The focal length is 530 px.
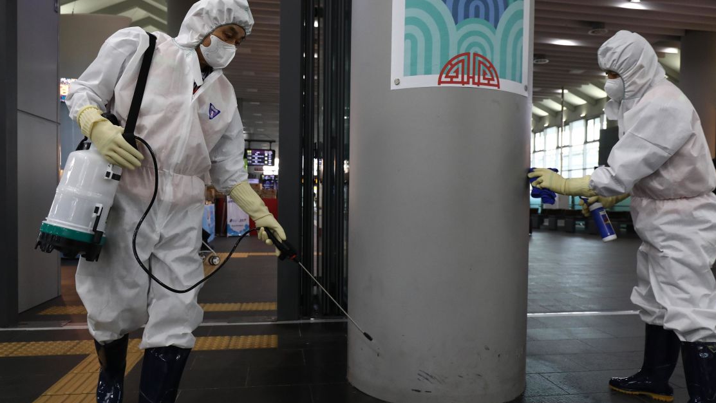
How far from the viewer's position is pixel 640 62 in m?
2.39

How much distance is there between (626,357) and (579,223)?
15.0m

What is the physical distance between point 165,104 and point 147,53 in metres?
0.21

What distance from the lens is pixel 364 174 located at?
2.63 metres

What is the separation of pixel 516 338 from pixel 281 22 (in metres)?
2.92

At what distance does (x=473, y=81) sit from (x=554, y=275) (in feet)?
17.0

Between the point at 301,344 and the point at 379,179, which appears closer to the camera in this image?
the point at 379,179

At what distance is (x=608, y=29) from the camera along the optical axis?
1091 centimetres

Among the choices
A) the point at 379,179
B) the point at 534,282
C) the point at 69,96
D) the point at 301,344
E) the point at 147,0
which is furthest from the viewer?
the point at 147,0

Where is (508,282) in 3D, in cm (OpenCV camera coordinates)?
(71, 39, 249)

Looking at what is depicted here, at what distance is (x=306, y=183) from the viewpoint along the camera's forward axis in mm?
4254

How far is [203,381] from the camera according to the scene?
9.25ft

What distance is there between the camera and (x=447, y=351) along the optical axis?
7.87 feet

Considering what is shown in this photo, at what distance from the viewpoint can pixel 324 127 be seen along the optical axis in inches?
169

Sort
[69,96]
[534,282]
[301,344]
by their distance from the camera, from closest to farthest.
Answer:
[69,96], [301,344], [534,282]

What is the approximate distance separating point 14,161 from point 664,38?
41.5 feet

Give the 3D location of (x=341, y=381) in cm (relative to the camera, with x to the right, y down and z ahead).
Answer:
(-9, 95, 281)

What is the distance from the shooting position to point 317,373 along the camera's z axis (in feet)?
9.64

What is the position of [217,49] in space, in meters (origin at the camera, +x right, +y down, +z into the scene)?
(-0.58, -0.62, 2.19)

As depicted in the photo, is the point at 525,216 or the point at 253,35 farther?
the point at 253,35

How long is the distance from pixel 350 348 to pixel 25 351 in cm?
208

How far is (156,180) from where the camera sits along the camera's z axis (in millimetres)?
2012

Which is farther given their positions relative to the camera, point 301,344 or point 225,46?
point 301,344
